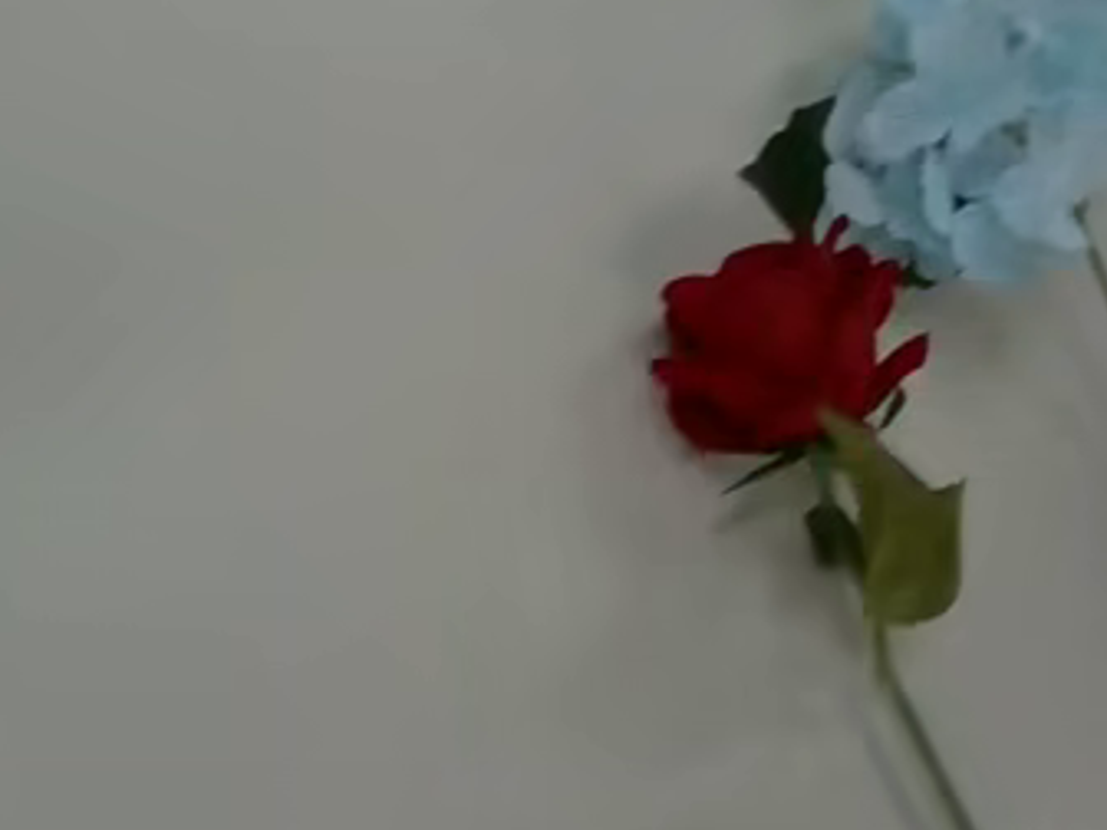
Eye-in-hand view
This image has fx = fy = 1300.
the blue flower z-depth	43.4 cm
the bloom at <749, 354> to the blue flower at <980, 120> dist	12.9 cm
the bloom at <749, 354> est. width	7.6 cm
